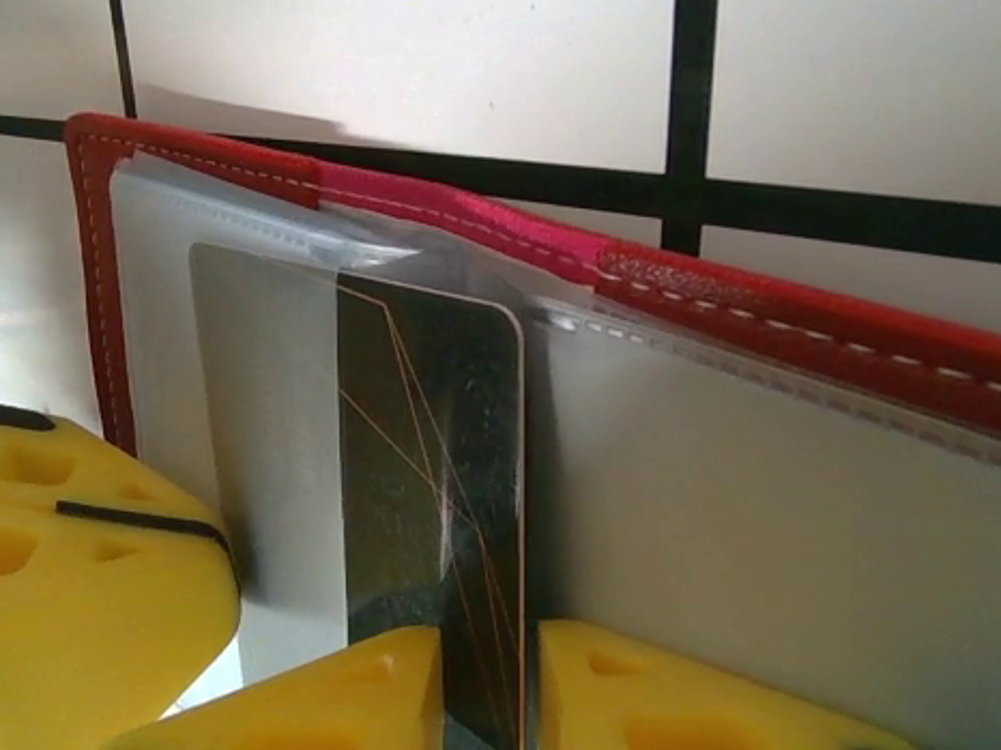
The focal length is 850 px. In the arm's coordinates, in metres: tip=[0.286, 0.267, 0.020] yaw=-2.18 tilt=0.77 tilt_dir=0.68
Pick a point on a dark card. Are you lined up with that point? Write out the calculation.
Dark card: at (432, 454)
Going straight down, the gripper lands at: (490, 668)
Error right in the image ≈ -0.006 m
Error up in the image ≈ 0.025 m
Image right, in the arm's axes = (cos(yaw), sin(yaw)) = (cos(-2.18), sin(-2.18)) = (-0.572, -0.820)
Image up, in the arm's axes = (-sin(yaw), cos(yaw)) = (0.820, -0.572)
Move = error right × image right + error up × image up = -0.006 × (-0.572, -0.820) + 0.025 × (0.820, -0.572) = (0.024, -0.009) m
Target = tip + move = (0.286, 0.267) + (0.024, -0.009) = (0.310, 0.258) m
Length of the move = √(0.024² + (-0.009)²) = 0.026 m
Lined up (within 0.02 m)? 0.026 ≥ 0.02, so no
